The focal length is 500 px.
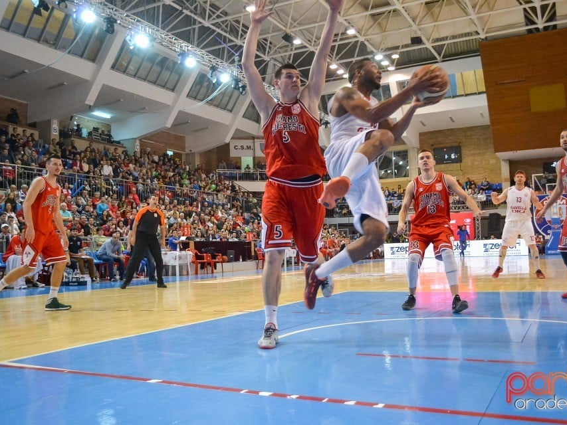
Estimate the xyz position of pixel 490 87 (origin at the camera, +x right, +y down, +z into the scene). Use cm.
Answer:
(1198, -722, 2854)

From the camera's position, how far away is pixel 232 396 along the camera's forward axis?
2.46 metres

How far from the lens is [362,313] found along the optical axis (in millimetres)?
5501

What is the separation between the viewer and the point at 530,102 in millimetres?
28259

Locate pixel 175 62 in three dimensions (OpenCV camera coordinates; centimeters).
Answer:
(-581, -810, 2708)

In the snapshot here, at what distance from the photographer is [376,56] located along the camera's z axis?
27.2 metres

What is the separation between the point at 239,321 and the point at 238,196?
84.3 feet

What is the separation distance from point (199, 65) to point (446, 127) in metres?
20.6

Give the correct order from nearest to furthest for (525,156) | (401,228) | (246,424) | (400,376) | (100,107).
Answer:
(246,424), (400,376), (401,228), (100,107), (525,156)

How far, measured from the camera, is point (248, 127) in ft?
116

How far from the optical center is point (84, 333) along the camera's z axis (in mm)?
4725

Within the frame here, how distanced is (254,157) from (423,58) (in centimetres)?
1433

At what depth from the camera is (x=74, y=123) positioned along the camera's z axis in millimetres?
28066

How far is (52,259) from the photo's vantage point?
272 inches

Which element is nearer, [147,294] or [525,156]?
[147,294]

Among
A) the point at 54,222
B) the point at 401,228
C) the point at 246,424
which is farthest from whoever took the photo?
the point at 54,222

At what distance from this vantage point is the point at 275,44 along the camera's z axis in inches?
1160

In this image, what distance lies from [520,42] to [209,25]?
53.6ft

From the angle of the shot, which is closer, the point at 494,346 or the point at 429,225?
the point at 494,346

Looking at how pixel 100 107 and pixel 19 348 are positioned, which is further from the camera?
pixel 100 107

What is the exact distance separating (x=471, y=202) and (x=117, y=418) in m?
5.24

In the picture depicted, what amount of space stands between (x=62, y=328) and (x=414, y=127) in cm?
3510

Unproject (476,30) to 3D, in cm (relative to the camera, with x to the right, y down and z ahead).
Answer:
(1083, -1018, 2759)
